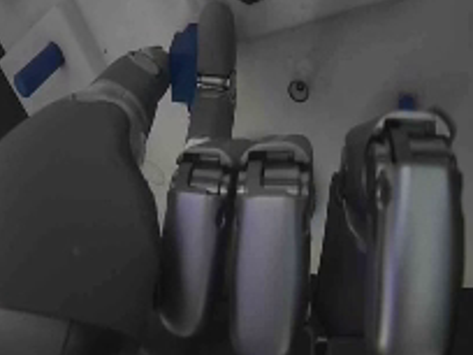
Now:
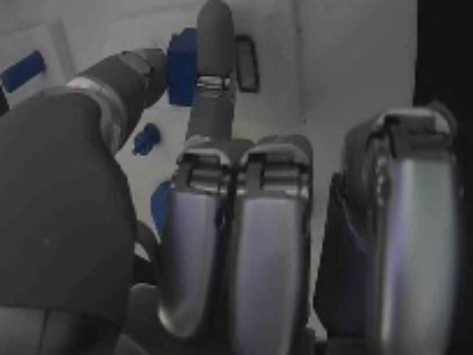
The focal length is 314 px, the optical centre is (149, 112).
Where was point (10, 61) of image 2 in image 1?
[22, 63]
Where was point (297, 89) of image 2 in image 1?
out of view
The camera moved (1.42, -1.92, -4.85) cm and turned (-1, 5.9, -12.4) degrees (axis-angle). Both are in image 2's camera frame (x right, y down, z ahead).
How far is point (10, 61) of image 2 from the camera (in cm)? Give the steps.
Same point in image 1: (22, 63)
Lens distortion: too large to triangulate
Depth ≈ 30.3 cm
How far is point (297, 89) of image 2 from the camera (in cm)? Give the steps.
Same point in image 1: out of view, so can't triangulate
Depth ≈ 13.1 cm
